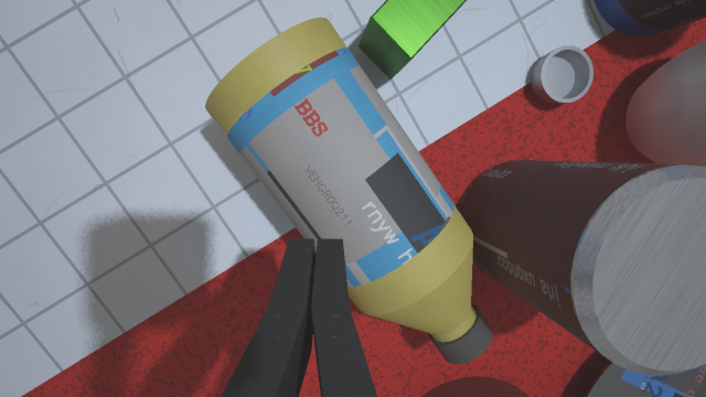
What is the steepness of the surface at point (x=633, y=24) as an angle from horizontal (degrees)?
approximately 89°
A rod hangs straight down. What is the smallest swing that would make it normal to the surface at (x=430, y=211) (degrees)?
approximately 34°
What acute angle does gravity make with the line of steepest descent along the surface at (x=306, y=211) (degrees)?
approximately 46°
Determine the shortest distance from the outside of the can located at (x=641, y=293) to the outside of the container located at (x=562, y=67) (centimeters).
approximately 3.4 cm
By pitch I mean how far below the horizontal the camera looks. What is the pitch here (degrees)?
approximately 81°
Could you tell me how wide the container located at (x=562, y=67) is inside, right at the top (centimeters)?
approximately 2.6 cm
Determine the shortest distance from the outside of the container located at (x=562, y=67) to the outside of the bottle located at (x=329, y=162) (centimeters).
approximately 8.5 cm
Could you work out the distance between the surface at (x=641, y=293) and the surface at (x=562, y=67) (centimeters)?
approximately 14.6 cm
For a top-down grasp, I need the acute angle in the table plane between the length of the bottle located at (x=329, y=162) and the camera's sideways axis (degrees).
approximately 54°
